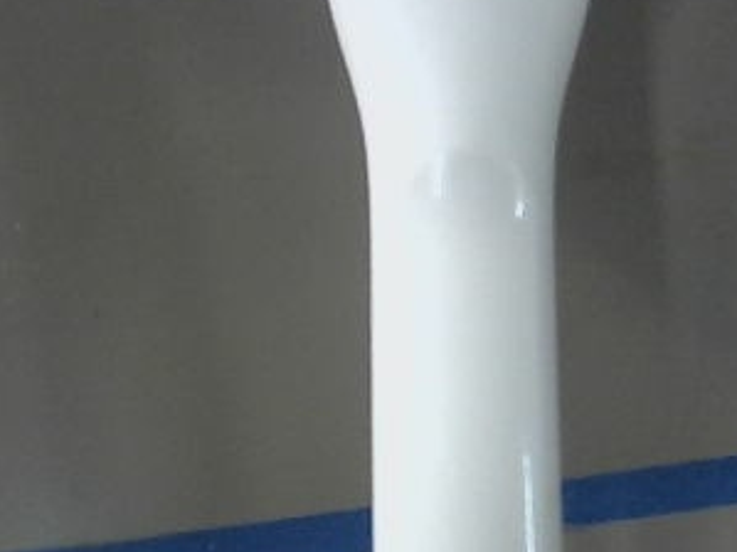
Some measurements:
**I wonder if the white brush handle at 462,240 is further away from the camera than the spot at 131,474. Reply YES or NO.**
NO

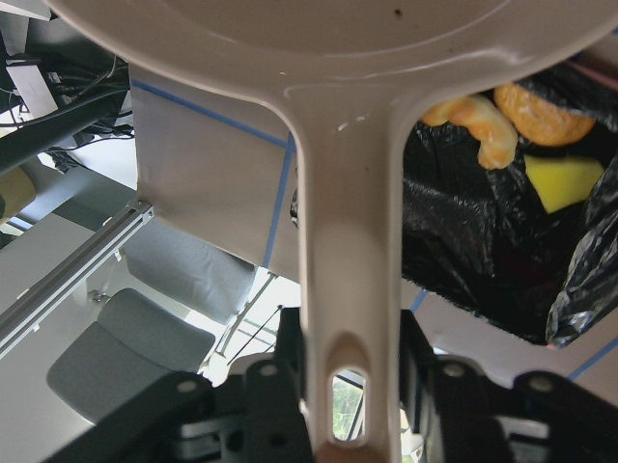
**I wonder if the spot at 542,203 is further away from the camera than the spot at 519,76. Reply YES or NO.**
YES

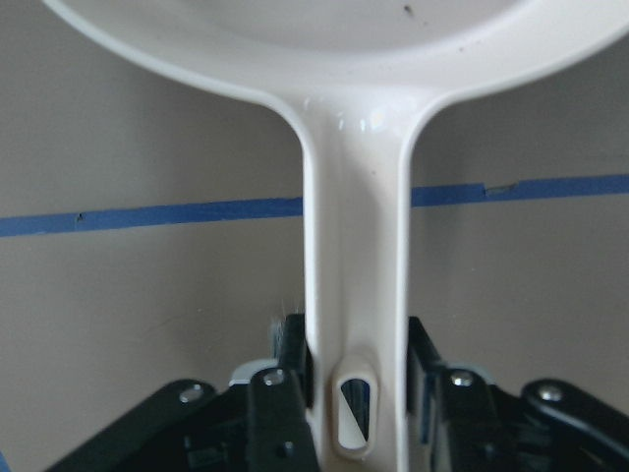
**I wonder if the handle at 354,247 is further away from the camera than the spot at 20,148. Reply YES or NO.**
NO

